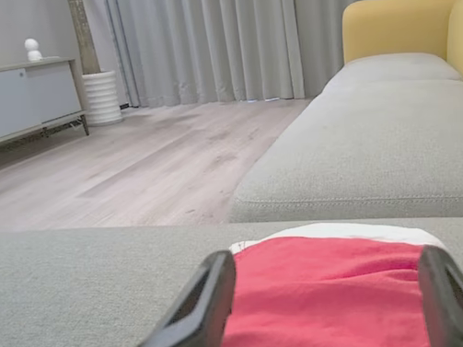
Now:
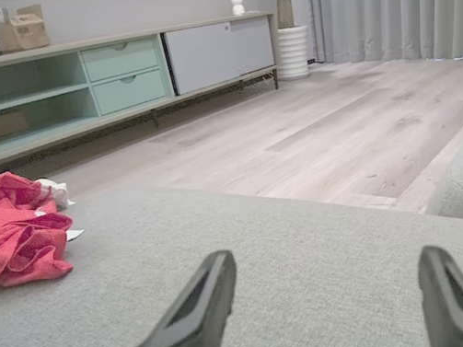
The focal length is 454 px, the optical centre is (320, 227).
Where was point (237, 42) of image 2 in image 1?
[34, 89]
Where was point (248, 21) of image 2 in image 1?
[46, 67]
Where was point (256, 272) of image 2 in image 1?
[38, 283]
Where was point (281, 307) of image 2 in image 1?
[59, 303]
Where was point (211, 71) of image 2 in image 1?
[5, 120]
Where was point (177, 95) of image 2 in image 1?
out of view
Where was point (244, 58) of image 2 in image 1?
[44, 105]
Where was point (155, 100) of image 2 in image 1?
out of view
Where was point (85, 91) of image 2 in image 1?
out of view
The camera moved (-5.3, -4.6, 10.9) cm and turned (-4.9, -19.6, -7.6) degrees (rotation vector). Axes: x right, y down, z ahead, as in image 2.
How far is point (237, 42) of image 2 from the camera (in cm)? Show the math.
Same point in image 1: (34, 89)
Lens distortion: small
Without the rotation = (34, 89) rotated by (4.9, 19.6, 7.6) degrees = (233, 43)
Disparity in x = 233 − 237 = -4 px, too small to triangulate
Estimated depth ≈ 271.2 cm
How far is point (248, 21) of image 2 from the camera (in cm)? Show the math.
Same point in image 1: (46, 67)
Lens distortion: small
Without the rotation = (46, 67) rotated by (4.9, 19.6, 7.6) degrees = (244, 22)
Disparity in x = 244 − 248 = -4 px, too small to triangulate
Estimated depth ≈ 277.1 cm
